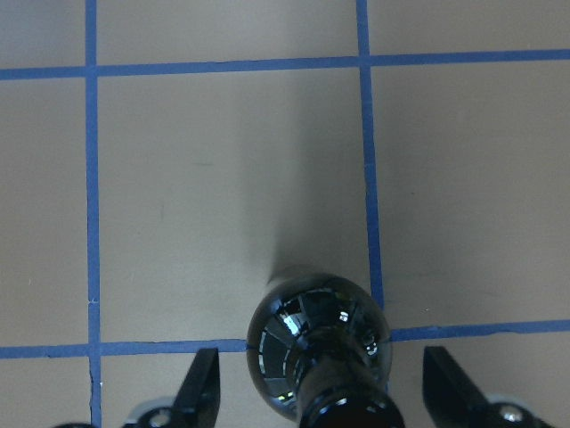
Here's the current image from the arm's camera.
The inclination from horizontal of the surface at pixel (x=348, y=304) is 44°.
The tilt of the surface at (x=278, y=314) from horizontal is 34°.
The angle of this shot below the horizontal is 87°.
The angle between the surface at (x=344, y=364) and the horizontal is 88°.
